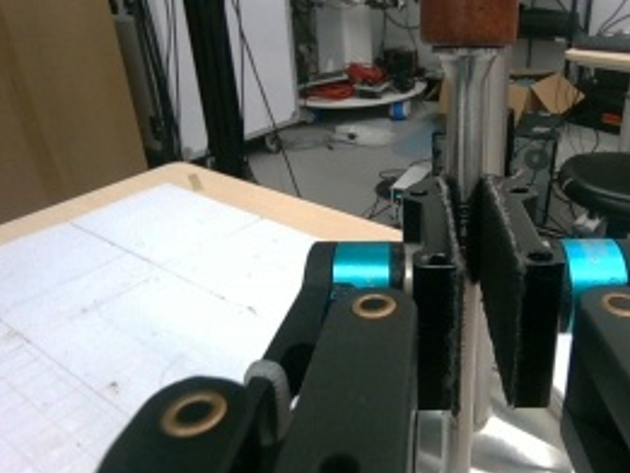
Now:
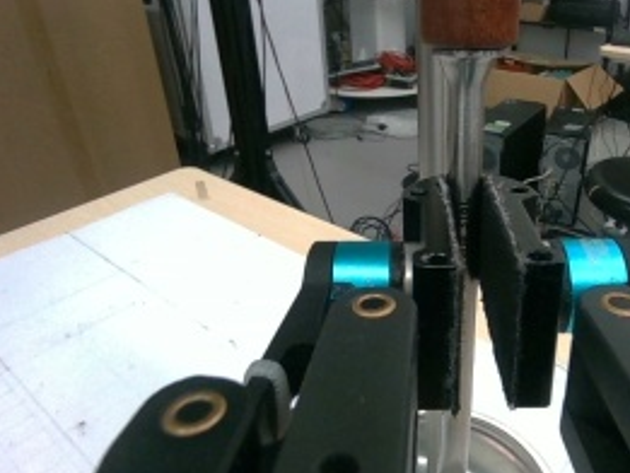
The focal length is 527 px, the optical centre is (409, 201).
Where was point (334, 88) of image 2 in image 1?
[303, 98]
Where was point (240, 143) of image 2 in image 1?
[215, 150]
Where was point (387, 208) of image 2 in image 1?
[364, 212]
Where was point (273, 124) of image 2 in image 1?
[249, 132]
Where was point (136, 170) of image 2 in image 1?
[104, 181]
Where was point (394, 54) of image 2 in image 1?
[362, 65]
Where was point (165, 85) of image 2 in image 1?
[133, 95]
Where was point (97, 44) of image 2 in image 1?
[64, 53]
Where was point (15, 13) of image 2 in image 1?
out of view
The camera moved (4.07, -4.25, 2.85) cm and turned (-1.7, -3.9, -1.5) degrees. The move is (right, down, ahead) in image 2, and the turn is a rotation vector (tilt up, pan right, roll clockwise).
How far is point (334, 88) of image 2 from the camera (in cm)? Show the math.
Match in image 1: (303, 98)
Lens distortion: small
With the camera's turn undone = (303, 98) rotated by (1.7, 3.9, 1.5) degrees = (342, 81)
Shift in x = 342 - 334 = 8 px, too small to triangulate
Depth by eye ≈ 311.9 cm
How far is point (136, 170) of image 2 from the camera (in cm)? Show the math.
Match in image 1: (104, 181)
Lens distortion: small
With the camera's turn undone = (104, 181) rotated by (1.7, 3.9, 1.5) degrees = (150, 159)
Shift in x = 150 - 136 = 14 px
Pixels from centre = 150 - 409 = -259 px
Depth = (focal length * move right - pixels from centre * move ahead) / shift = (527 * 4.07 - (-259) * 2.85) / 14 = (2144.89 - (-738.15)) / 14 = 2883.04 / 14 = 205.9 cm
